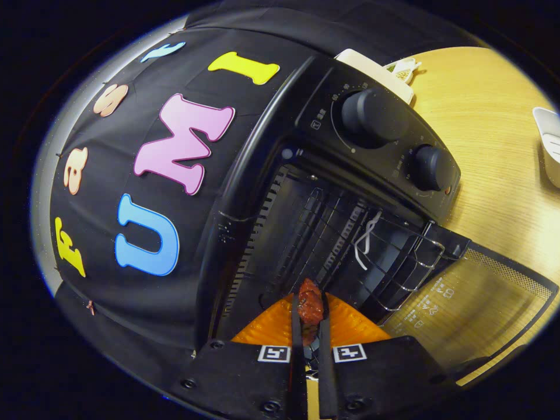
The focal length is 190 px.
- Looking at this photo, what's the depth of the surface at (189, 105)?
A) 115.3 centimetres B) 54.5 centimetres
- B
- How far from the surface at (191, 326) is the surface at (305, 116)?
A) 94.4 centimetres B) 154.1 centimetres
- A
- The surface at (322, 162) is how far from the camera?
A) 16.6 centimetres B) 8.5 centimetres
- B
